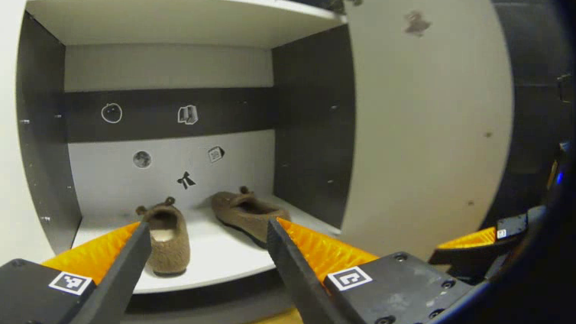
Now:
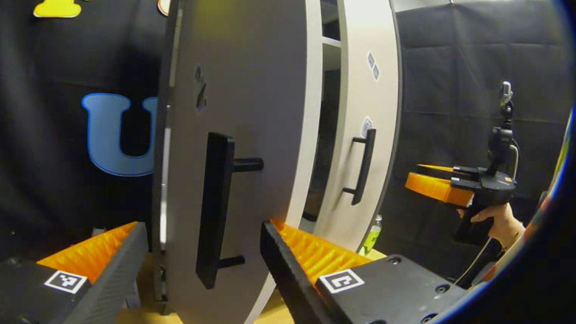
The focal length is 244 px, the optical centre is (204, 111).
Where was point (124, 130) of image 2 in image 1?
hidden
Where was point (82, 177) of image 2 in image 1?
hidden
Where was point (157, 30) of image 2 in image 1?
hidden
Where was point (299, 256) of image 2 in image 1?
on the gripper
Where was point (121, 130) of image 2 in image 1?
hidden
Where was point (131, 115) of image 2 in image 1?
hidden
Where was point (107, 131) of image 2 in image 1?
hidden
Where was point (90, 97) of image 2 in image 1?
hidden
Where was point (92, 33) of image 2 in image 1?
hidden
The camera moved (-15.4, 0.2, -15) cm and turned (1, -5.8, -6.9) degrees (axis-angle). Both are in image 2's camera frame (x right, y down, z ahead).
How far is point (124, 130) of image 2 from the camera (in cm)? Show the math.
In image 1: hidden, so can't triangulate
Estimated depth ≈ 85.3 cm
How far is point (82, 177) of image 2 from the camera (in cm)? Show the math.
In image 1: hidden, so can't triangulate
Estimated depth ≈ 80.2 cm
